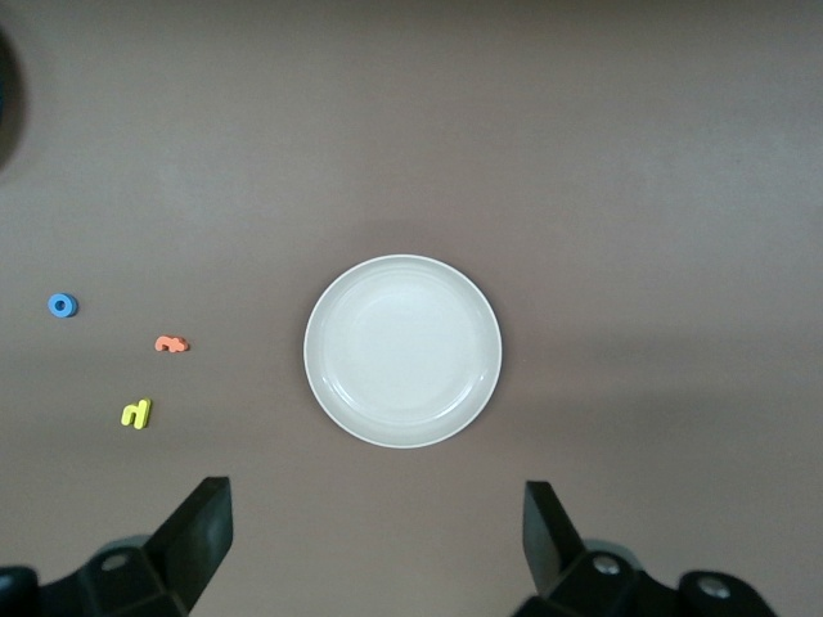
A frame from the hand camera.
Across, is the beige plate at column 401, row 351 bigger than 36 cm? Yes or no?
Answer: no
